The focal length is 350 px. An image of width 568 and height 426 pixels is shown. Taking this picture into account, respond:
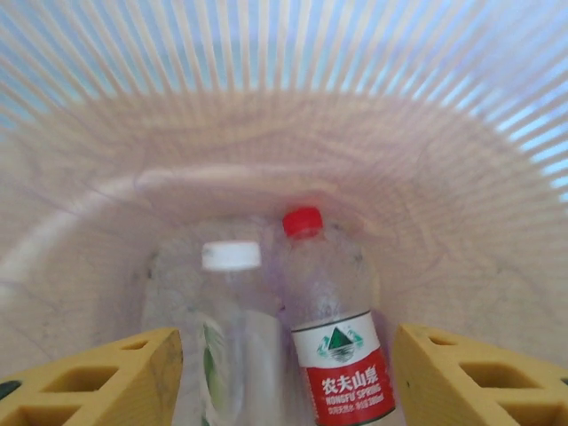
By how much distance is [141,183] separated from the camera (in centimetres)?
18.0

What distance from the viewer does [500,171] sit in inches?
5.54

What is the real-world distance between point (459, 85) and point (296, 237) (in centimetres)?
19.2

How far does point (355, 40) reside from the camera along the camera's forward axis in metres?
0.10

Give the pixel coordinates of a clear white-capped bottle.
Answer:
(226,347)

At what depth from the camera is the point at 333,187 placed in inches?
8.78

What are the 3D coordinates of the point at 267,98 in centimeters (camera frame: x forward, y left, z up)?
(12.5, 0.4, 4.1)

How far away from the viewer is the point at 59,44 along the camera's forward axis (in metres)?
0.09

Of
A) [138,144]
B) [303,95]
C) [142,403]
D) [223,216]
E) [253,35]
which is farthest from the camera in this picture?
[223,216]

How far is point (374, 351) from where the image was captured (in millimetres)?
233

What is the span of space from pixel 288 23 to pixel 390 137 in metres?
0.08

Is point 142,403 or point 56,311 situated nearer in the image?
point 142,403

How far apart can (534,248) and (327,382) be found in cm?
14.5

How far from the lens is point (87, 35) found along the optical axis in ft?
0.29

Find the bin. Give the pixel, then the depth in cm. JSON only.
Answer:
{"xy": [461, 204], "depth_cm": 17.1}

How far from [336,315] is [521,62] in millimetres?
194

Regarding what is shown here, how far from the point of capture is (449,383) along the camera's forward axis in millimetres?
63

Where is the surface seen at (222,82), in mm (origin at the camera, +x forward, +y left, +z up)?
(114, 19, 43)

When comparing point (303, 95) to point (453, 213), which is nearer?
point (303, 95)
